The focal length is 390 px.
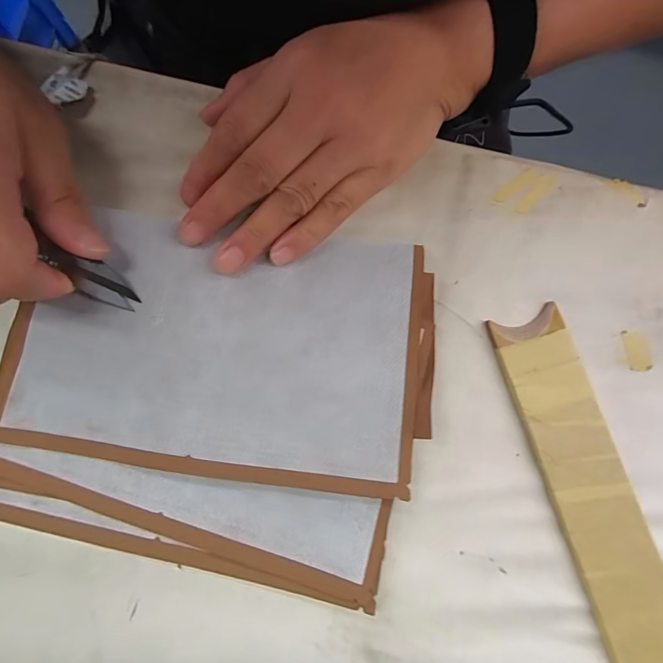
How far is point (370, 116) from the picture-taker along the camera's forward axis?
0.172m

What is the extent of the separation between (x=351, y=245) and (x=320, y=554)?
0.138 m

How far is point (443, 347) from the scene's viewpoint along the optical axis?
18.7 centimetres

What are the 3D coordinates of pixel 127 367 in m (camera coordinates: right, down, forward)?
(-0.094, 0.016, 0.179)

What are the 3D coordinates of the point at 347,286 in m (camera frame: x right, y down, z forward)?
(0.008, -0.022, 0.187)

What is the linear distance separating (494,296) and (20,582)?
248 millimetres

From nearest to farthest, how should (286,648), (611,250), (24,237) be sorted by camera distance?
(24,237)
(286,648)
(611,250)

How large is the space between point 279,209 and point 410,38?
0.344ft

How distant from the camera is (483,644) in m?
0.170

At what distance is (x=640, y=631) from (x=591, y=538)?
3.7 centimetres

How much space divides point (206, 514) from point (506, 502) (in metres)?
0.131

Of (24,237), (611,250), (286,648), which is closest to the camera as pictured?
(24,237)

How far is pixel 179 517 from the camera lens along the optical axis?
0.569ft

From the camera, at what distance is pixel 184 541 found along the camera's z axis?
0.172 meters

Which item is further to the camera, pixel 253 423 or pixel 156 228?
pixel 156 228

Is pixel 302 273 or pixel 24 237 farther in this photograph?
pixel 302 273

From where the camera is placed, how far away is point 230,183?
0.560 ft

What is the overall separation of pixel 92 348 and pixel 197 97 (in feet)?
0.476

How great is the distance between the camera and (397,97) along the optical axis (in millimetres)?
179

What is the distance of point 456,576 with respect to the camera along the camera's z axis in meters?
0.174

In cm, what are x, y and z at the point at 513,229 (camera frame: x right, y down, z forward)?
(9.1, -5.2, 19.7)

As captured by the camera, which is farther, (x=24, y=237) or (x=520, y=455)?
(x=520, y=455)

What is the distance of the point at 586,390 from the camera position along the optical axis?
0.601 ft
